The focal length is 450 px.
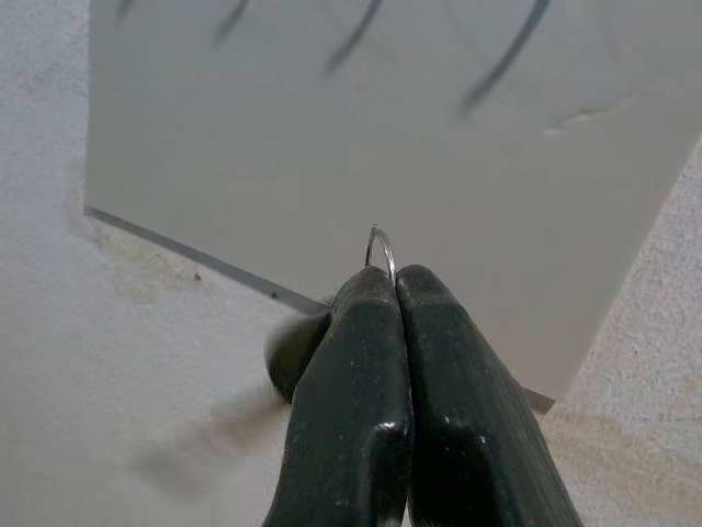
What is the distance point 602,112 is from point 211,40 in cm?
16.4

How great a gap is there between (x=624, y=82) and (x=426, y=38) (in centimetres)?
7.0

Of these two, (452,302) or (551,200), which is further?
(551,200)

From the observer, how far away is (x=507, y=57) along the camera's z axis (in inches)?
6.17

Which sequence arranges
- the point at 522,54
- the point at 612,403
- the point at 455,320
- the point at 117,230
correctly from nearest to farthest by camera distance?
1. the point at 455,320
2. the point at 522,54
3. the point at 612,403
4. the point at 117,230

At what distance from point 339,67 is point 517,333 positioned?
0.431 ft

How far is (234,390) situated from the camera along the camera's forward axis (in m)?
0.249

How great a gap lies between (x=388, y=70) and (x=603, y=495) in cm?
20.0

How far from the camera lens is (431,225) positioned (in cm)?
18.1

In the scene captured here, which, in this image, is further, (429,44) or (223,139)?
(223,139)

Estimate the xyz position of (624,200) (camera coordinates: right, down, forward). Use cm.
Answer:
(9.7, -2.1, 15.6)

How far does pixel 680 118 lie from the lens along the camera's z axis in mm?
143

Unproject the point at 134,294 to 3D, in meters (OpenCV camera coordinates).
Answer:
(-0.129, 0.021, 0.262)

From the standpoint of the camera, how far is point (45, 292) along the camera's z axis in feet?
0.966

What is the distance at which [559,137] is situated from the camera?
0.158 metres

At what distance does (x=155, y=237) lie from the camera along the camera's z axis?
9.59 inches

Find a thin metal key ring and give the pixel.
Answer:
(382, 249)

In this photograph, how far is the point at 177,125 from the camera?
0.712ft
